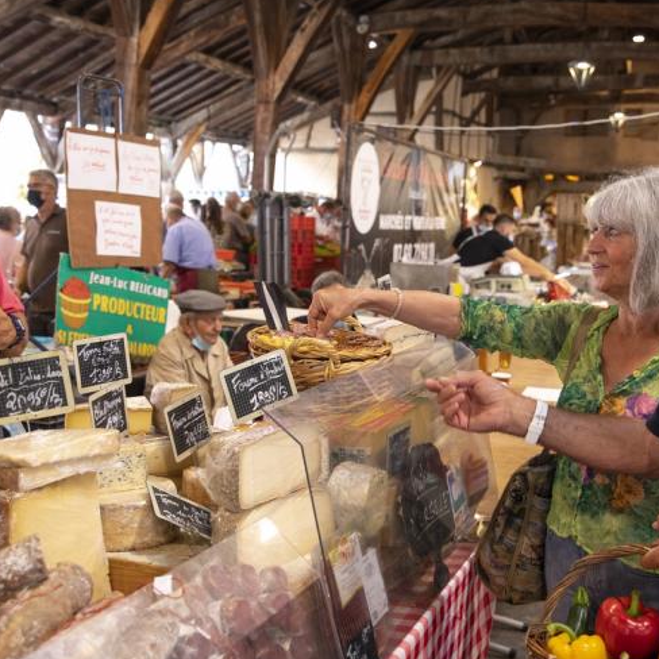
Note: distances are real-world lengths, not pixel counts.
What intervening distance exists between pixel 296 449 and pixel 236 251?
986 cm

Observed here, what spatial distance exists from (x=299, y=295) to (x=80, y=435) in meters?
8.13

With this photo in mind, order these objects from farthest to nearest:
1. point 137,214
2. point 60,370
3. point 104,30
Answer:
1. point 104,30
2. point 137,214
3. point 60,370

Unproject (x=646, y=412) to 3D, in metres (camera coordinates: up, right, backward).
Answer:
(-0.19, 0.72, -1.86)

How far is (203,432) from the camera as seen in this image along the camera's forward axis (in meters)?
1.81

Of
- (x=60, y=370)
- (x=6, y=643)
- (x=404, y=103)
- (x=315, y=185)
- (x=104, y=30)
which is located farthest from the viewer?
(x=315, y=185)

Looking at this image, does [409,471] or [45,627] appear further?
[409,471]

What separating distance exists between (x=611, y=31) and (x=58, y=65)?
412 inches

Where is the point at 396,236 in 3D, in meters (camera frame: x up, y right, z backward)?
(0.83, 0.60, -7.44)

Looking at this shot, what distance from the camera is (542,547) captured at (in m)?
2.03

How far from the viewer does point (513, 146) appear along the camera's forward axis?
2375 centimetres

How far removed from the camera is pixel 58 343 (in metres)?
4.33

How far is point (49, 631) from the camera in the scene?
106 centimetres

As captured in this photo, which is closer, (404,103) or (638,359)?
(638,359)

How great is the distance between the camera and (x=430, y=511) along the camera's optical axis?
1.99 meters

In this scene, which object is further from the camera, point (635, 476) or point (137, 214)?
point (137, 214)

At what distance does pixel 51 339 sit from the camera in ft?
16.9

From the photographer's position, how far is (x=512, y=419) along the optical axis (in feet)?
6.21

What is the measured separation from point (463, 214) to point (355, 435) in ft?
28.1

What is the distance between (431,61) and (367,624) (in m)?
15.4

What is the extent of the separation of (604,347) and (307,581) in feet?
3.37

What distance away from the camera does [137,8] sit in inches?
278

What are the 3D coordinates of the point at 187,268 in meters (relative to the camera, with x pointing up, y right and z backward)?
(0.57, -1.33, -7.85)
